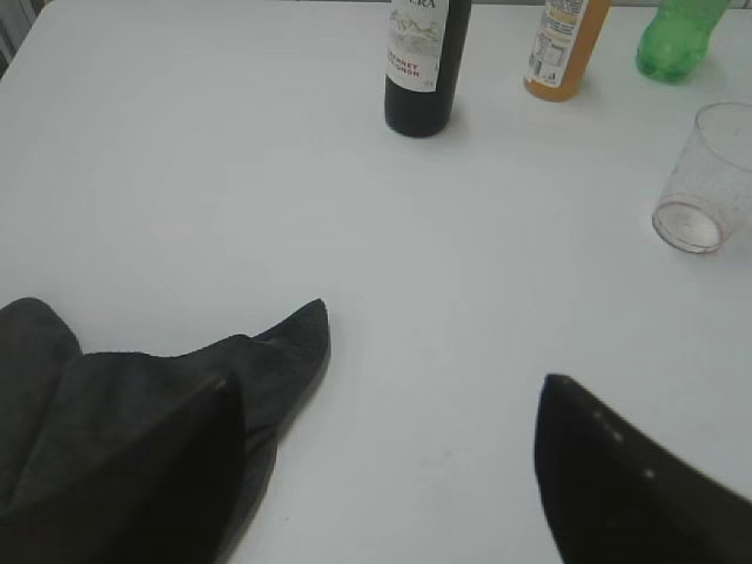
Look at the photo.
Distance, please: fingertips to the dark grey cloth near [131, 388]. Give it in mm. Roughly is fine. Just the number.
222
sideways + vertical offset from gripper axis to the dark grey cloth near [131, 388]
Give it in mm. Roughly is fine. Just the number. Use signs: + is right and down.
-130, 90
